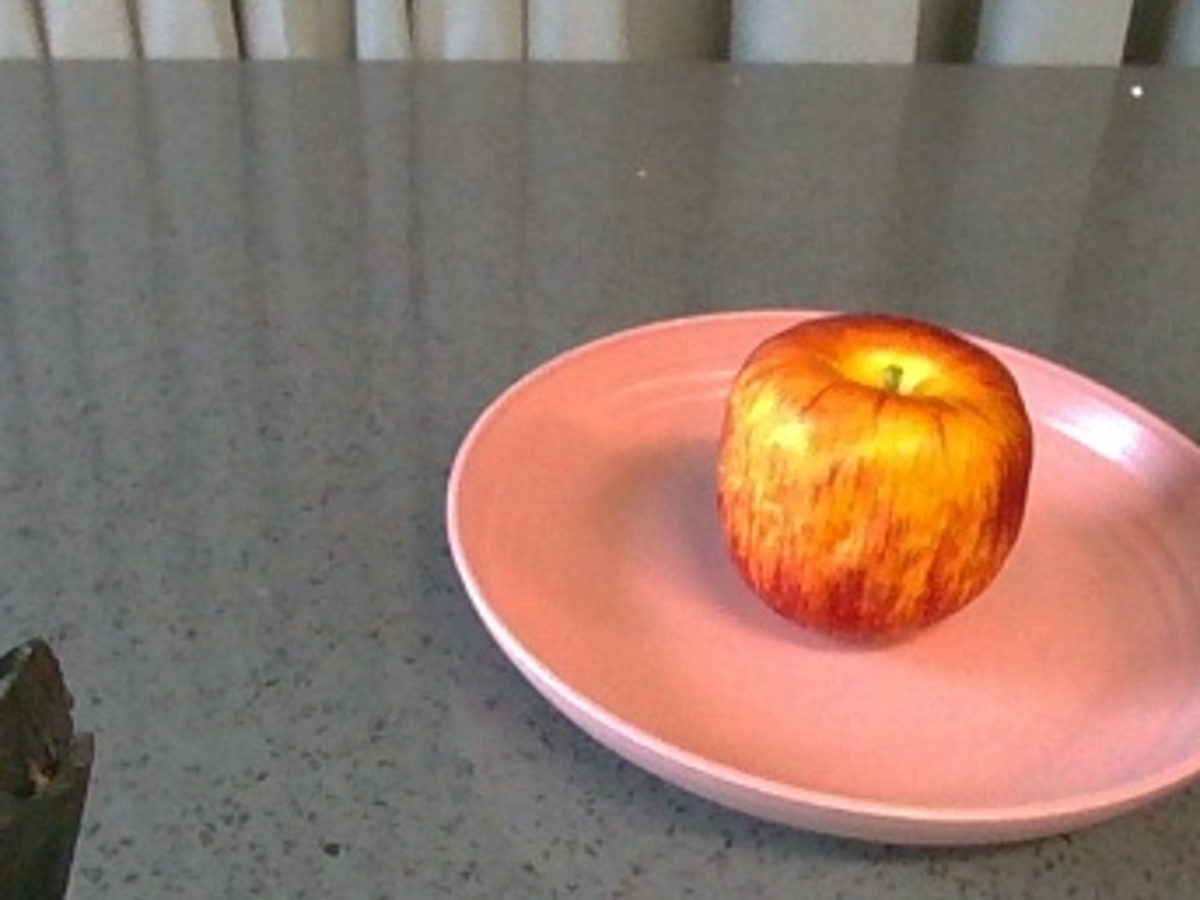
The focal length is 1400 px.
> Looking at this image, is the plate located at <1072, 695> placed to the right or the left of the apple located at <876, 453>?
right
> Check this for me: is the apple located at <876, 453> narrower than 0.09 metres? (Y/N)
Y
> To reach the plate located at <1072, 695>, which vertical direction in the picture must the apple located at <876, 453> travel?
down
